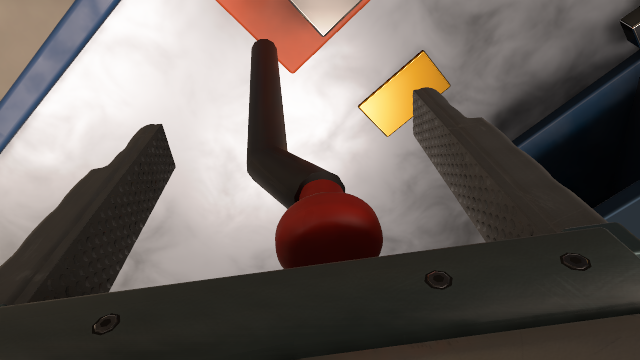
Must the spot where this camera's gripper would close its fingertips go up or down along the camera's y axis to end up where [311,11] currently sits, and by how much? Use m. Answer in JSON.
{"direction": "up", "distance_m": 0.081}

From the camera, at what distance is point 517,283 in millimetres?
70

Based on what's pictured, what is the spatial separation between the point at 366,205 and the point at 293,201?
0.92 inches

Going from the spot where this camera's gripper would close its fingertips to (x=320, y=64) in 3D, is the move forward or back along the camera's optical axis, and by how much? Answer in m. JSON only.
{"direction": "forward", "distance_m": 0.176}

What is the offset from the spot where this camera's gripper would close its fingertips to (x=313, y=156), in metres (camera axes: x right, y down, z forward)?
(0.007, 0.000, 0.232)

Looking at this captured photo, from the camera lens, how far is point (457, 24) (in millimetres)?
376

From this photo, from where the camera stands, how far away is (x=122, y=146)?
405mm

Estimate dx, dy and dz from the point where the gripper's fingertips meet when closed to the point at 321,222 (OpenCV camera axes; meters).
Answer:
(0.015, 0.034, -0.115)

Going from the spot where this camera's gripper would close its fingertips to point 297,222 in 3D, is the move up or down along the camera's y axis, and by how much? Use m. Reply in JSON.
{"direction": "down", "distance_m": 0.035}

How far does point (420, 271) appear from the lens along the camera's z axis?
2.96 inches

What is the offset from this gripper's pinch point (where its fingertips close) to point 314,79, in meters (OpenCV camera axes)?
(0.009, -0.069, 0.183)

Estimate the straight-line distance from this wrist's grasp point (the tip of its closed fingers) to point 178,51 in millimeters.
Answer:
207

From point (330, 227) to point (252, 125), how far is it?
0.086 meters

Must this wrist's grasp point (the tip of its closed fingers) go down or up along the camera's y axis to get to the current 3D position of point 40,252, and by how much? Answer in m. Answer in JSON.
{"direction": "down", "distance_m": 0.045}

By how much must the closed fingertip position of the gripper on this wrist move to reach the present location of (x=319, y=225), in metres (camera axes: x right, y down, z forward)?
(0.014, 0.035, -0.115)

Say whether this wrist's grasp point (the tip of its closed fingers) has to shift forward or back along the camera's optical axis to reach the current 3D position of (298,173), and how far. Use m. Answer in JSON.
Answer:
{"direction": "back", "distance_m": 0.090}

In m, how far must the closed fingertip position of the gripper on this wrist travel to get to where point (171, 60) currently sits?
0.211

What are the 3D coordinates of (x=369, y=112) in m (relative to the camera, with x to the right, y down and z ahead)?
(0.049, -0.067, 0.412)

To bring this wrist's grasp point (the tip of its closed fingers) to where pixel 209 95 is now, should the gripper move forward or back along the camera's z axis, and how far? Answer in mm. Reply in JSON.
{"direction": "forward", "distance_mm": 180}
